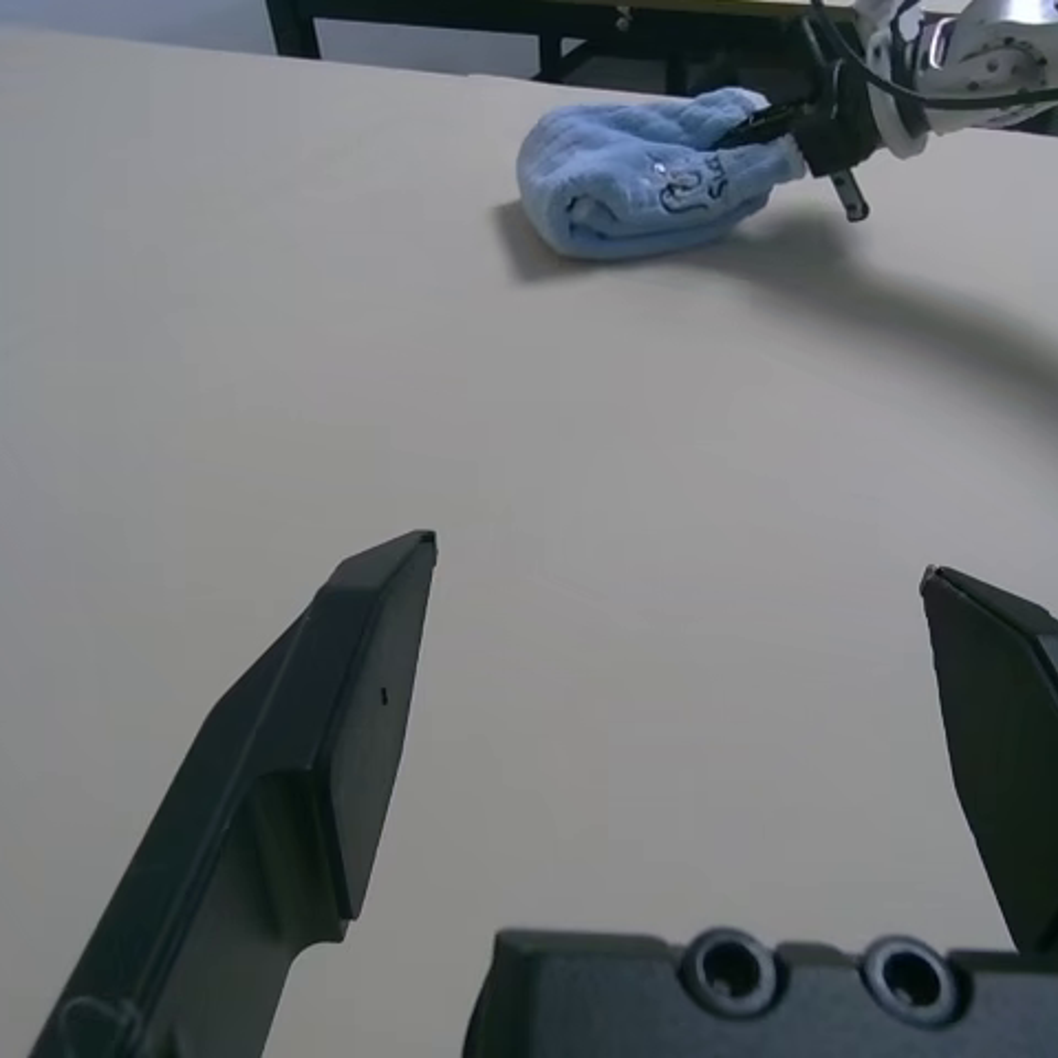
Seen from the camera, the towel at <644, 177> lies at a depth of 0.495 m.
